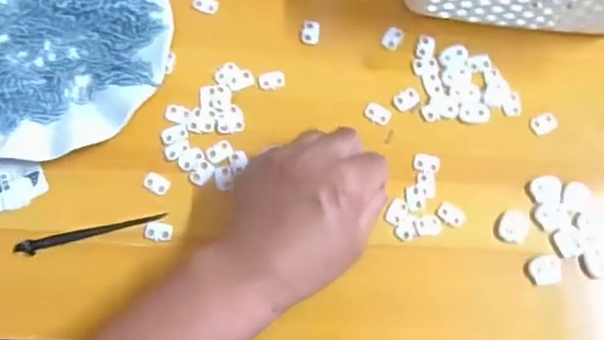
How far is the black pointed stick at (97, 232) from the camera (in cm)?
41.8
